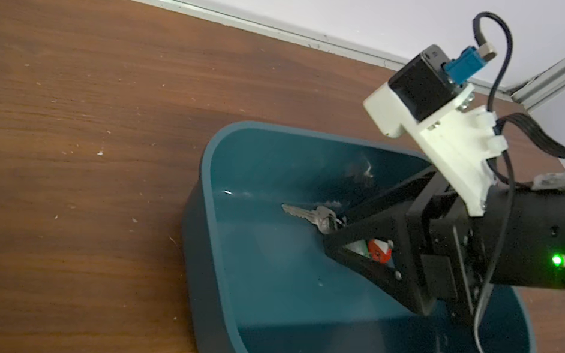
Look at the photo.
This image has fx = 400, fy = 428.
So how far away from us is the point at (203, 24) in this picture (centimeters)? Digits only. 41.2
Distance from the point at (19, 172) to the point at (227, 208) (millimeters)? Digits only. 149
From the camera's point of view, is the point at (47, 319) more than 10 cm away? Yes.
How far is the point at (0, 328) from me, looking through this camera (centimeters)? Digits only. 18.8
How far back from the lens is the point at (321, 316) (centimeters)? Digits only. 31.2
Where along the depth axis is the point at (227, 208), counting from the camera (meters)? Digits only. 0.308
